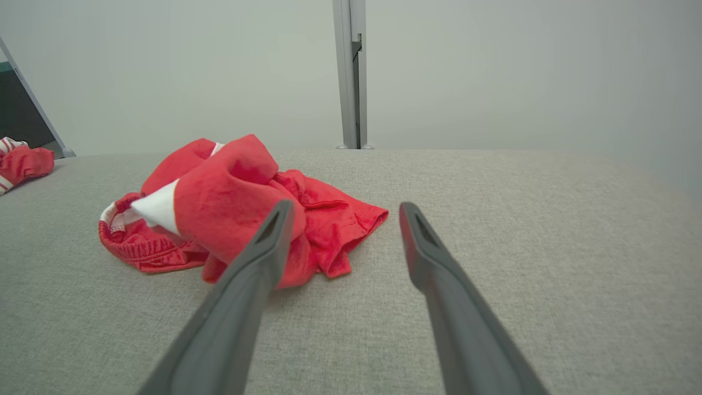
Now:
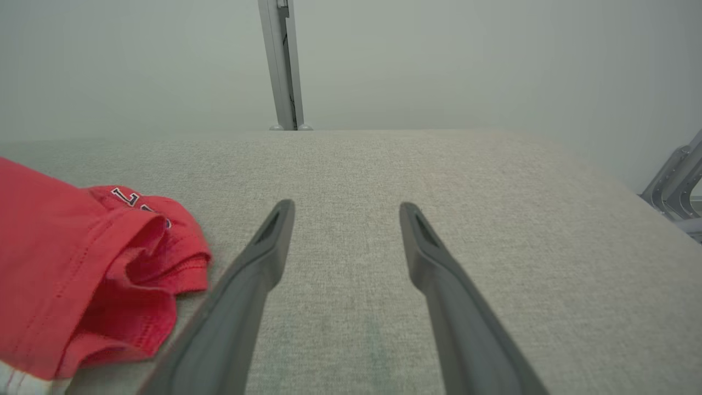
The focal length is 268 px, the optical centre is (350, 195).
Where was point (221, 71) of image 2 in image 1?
[298, 98]
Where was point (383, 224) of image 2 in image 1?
[466, 230]
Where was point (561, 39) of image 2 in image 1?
[630, 62]
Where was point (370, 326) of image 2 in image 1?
hidden
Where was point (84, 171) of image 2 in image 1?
hidden
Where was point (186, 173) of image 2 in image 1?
hidden
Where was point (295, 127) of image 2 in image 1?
[358, 147]
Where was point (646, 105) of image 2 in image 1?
out of view
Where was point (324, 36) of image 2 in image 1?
[391, 66]
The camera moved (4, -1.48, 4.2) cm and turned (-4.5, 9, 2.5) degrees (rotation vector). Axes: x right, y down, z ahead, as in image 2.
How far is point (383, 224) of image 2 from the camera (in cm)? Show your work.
Same point in image 1: (466, 230)
Lens distortion: small
With the camera's turn undone = (466, 230) rotated by (4.5, -9, -2.5) degrees = (419, 204)
Shift in x = 419 - 383 = 36 px
Pixels from centre = 419 - 350 = 69 px
Depth = (focal length * move right - pixels from centre * move ahead) / shift = (268 * 4 - 69 * 4.2) / 36 = (1072 - 289.8) / 36 = 782.2 / 36 = 21.7 cm
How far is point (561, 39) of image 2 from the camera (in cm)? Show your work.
Same point in image 1: (630, 62)
Lens distortion: too large to triangulate
Depth by eye ~ 53.2 cm
